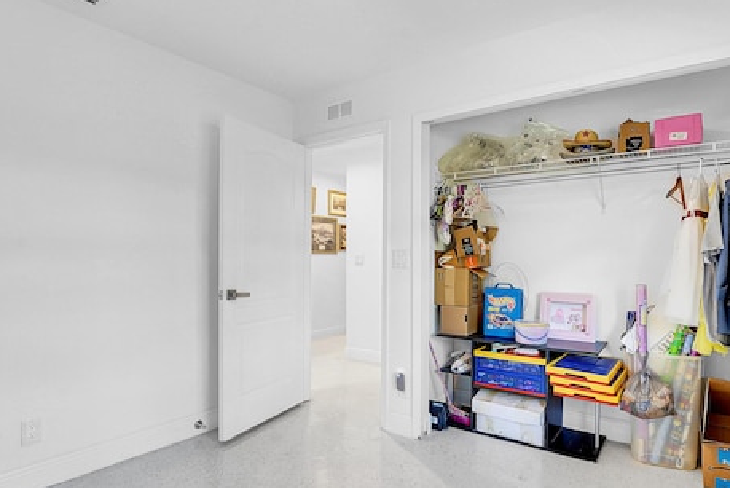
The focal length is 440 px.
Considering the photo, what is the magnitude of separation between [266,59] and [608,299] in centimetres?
266

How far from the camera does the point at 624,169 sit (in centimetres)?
256

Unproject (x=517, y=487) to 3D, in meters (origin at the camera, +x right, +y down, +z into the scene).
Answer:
(0.78, 1.24, 2.12)

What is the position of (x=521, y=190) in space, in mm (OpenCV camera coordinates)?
(1126, -375, 3000)

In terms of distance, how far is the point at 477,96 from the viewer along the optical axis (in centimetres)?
259

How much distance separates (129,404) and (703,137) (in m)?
3.63

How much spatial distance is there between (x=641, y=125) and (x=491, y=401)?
1.88 m

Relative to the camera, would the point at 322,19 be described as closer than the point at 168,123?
Yes

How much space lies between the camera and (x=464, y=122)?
330 centimetres

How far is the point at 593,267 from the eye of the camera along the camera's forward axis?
2.69m

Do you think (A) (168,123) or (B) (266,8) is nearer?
(B) (266,8)

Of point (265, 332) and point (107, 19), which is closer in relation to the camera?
point (107, 19)

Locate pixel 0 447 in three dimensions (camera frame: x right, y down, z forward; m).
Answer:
(-1.70, 0.97, 2.20)

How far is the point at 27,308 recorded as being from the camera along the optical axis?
229 cm

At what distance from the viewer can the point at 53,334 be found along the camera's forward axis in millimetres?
2368

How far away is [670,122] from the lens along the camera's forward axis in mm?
2233

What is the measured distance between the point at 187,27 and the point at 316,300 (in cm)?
421

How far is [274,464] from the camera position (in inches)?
97.0

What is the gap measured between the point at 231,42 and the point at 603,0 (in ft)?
6.71

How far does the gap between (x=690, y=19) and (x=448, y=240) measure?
5.55 feet

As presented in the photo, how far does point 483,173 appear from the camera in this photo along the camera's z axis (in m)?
2.90
